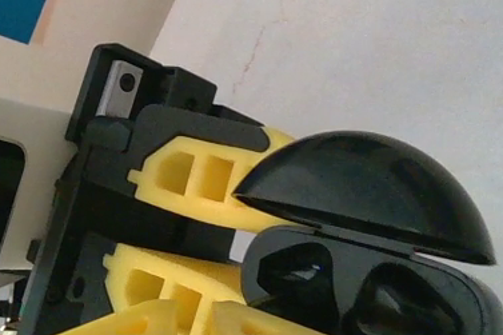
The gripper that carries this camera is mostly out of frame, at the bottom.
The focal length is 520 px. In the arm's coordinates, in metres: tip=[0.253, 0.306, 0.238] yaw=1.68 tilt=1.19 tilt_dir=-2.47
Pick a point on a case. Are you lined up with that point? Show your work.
Case: at (464, 330)
Going straight down, the gripper lands: right of the image
Error right in the image ~ 0.033 m, after correcting for the viewing angle (in raw pixels, the point is left of the landing spot)
Error up in the image ~ -0.002 m
Image right, in the arm's axes = (cos(yaw), sin(yaw)) = (cos(1.68), sin(1.68)) = (-0.109, 0.994)
Image up, in the arm's axes = (-sin(yaw), cos(yaw)) = (-0.994, -0.109)
Move = error right * image right + error up * image up = 0.033 * (-0.109, 0.994) + (-0.002) * (-0.994, -0.109) = (-0.002, 0.033) m
Goal = tip + move = (0.253, 0.306) + (-0.002, 0.033) = (0.251, 0.339) m
Length of the move = sqrt((-0.002)**2 + 0.033**2) = 0.033 m
Lined up (within 0.02 m)? 0.033 >= 0.02, so no
